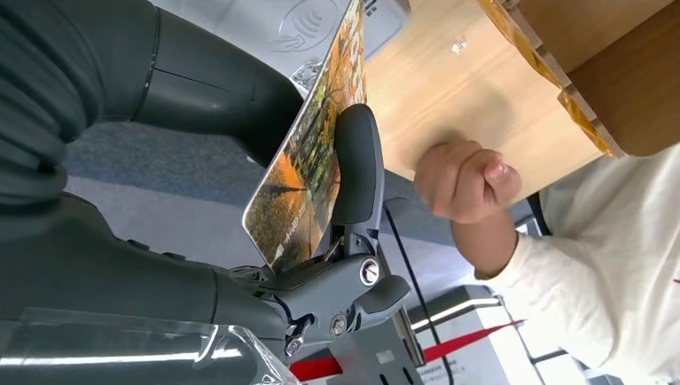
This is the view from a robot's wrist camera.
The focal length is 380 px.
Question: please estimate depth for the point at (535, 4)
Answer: 18.8cm.

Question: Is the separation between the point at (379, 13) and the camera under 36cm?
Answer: Yep.

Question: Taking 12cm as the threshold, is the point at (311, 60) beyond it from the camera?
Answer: Yep.

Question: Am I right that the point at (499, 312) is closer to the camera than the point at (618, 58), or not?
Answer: Nope.

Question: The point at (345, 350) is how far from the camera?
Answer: 102.3cm.

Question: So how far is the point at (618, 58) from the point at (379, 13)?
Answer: 12.5cm.

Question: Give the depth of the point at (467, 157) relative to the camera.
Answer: 35.6cm.

